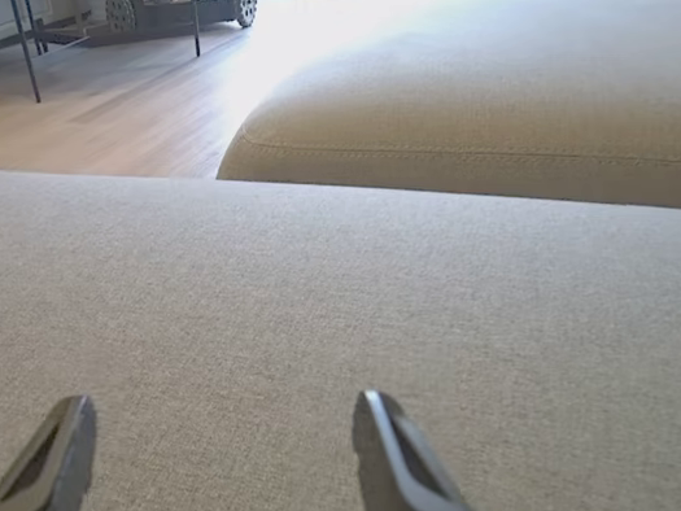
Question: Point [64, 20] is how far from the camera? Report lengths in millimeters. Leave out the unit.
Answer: 3030

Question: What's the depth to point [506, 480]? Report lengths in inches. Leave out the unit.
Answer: 7.3

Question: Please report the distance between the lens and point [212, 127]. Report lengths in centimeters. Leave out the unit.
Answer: 178.1

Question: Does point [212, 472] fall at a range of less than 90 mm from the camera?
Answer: nope

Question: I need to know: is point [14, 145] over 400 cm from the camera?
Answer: nope

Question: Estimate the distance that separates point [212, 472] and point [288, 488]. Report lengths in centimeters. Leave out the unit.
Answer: 2.4

